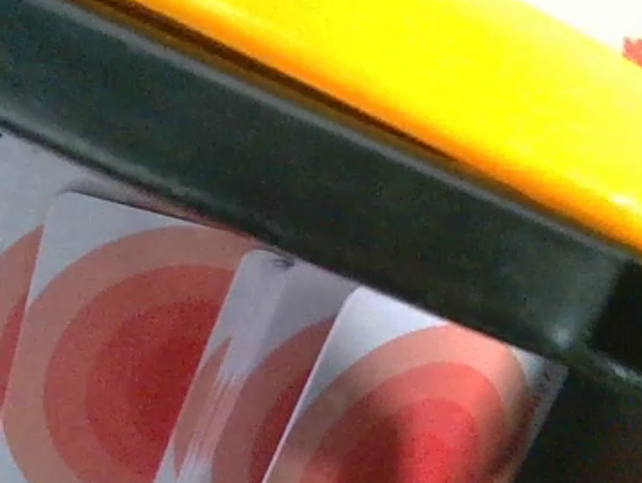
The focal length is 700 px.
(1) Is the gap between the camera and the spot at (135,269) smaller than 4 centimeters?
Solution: No
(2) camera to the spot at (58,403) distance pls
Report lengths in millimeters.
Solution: It's 101 millimeters away.
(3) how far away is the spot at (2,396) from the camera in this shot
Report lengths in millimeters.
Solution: 102 millimeters, roughly.
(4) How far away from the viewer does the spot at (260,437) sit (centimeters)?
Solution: Somewhere near 9.2 centimeters.
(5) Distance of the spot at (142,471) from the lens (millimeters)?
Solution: That's 102 millimeters.
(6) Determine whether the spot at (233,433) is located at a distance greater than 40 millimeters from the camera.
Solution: Yes
